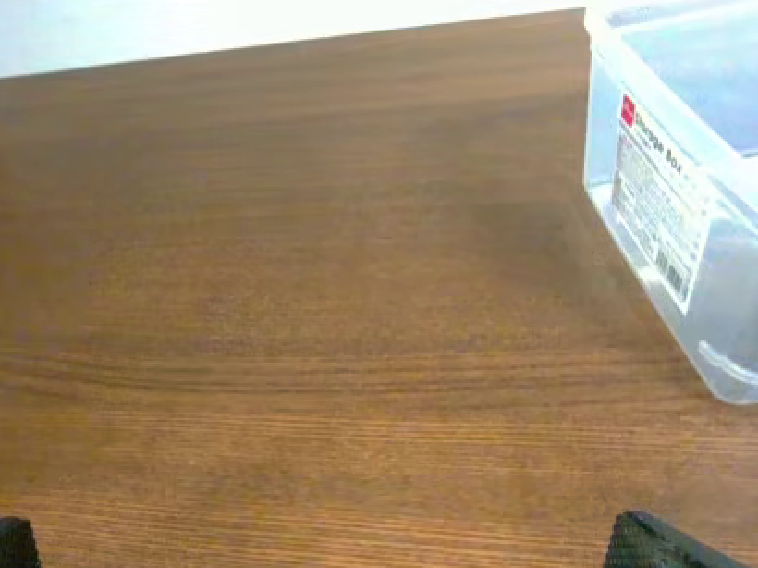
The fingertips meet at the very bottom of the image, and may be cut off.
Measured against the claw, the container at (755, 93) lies right.
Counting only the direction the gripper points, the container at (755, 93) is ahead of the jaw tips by 265 mm.
